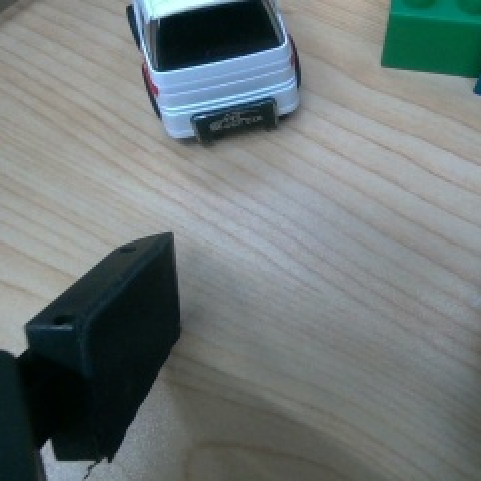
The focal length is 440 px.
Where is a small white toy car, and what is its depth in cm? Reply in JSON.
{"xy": [215, 45], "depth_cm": 10.7}
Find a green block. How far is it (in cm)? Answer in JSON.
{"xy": [441, 31], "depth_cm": 12.6}
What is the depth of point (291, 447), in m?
0.089
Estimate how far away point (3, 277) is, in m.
0.107
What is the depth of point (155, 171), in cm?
12.2
